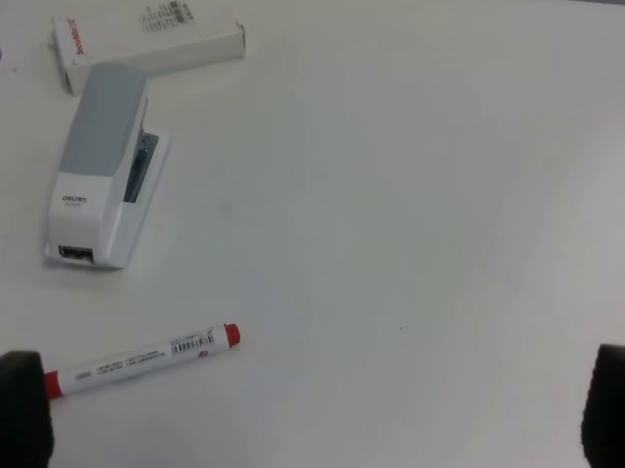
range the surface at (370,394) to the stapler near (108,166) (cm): 22
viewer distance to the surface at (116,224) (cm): 43
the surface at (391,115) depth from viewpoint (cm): 55
